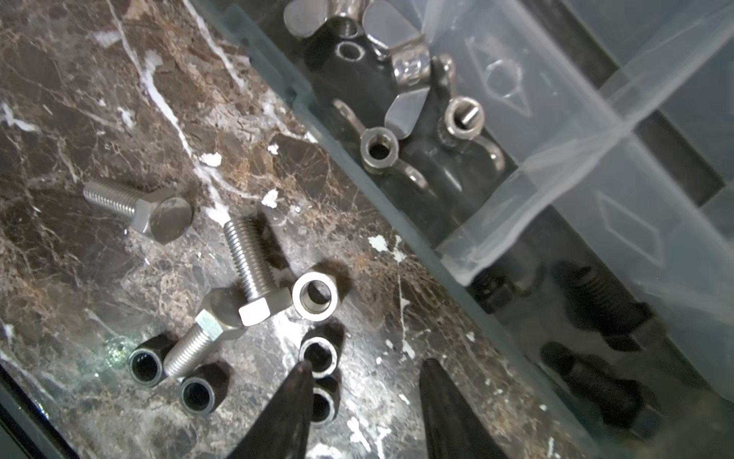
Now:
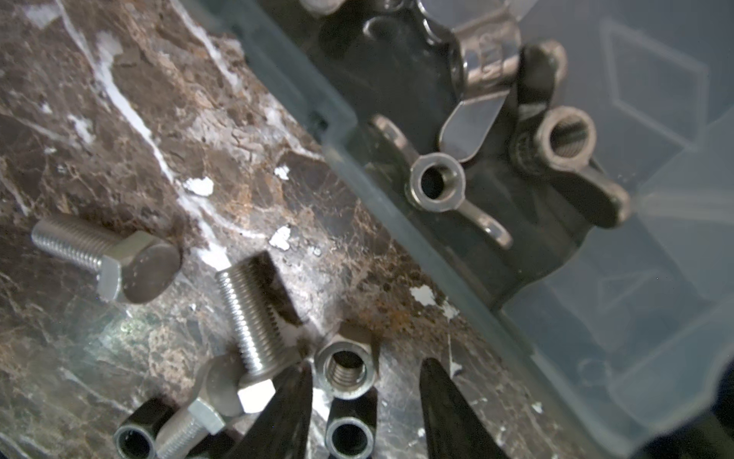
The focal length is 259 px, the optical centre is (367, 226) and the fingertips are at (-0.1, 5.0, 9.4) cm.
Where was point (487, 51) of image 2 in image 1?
[409, 61]
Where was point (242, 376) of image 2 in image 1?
[240, 303]
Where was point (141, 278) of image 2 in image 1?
[163, 220]
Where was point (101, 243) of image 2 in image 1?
[134, 195]
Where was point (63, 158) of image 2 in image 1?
[110, 139]
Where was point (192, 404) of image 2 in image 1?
[199, 318]
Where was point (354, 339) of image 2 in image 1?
[323, 273]
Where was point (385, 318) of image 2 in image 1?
[349, 262]
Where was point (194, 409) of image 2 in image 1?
[202, 321]
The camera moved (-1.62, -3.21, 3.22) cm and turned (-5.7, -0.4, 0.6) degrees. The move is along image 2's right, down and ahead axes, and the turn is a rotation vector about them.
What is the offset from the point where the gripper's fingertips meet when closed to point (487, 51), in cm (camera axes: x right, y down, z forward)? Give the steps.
Same point in image 1: (409, 61)
Lens distortion: small
Corrected for the turn = (409, 61) rotated by (5.7, 0.4, -0.6) degrees = (412, 21)
Disparity in x = 412 - 487 = -75 px
Pixels from centre = 412 - 367 = 45 px
Depth = (focal length * move right - pixels from centre * move ahead) / disparity = (259 * (-1.62) - 45 * 3.22) / (-75) = (-419.58 - 144.9) / (-75) = -564.48 / (-75) = 7.5 cm
Right of the camera ≈ 3.5 cm
Down from the camera ≈ -4.8 cm
From the fingertips = (right, down, depth) - fingertips = (3.5, -4.8, 7.5) - (-0.1, 5.0, 9.4) = (3.6, -9.8, -1.9) cm
Between the fingers? no
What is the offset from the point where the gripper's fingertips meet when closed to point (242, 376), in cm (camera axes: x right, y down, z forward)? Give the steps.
Same point in image 1: (240, 303)
Lens distortion: small
Corrected for the turn = (240, 303) rotated by (5.7, 0.4, -0.6) degrees = (246, 277)
Disparity in y = 277 - 376 = -99 px
Pixels from centre = 277 - 226 = 51 px
Depth = (focal length * move down - pixels from centre * move ahead) / disparity = (259 * (-3.21) - 51 * 3.22) / (-99) = (-831.39 - 164.22) / (-99) = -995.61 / (-99) = 10.1 cm
Right of the camera ≈ -4.9 cm
Down from the camera ≈ 5.5 cm
From the fingertips = (right, down, depth) - fingertips = (-4.9, 5.5, 10.1) - (-0.1, 5.0, 9.4) = (-4.8, 0.5, 0.7) cm
Between the fingers? maybe
